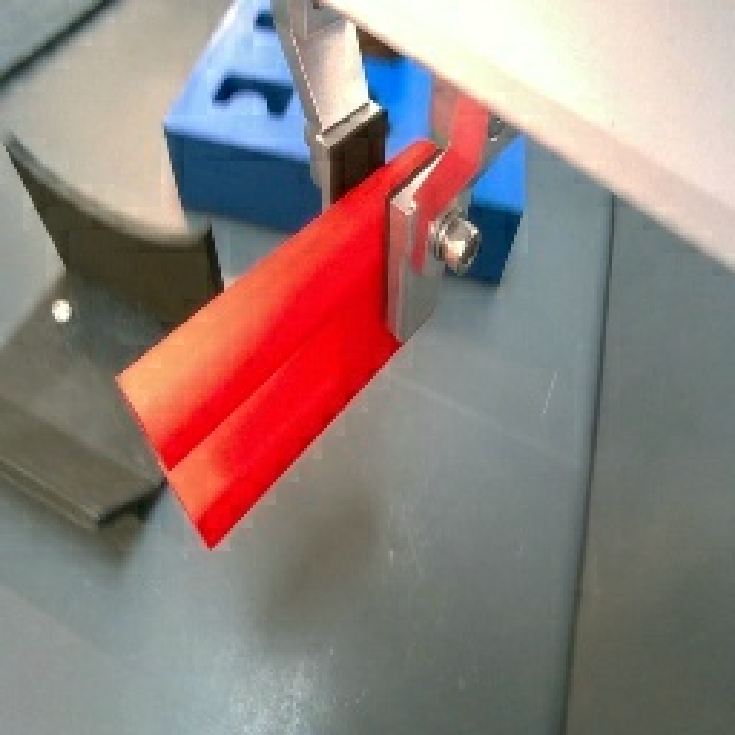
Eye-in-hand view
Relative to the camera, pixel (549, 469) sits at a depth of 25cm.
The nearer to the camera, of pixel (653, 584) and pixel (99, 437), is pixel (653, 584).
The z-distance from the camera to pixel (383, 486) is 24cm.
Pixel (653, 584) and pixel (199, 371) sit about 20cm from each other.
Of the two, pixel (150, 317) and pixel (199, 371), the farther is pixel (150, 317).
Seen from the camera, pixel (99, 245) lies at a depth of 25cm.
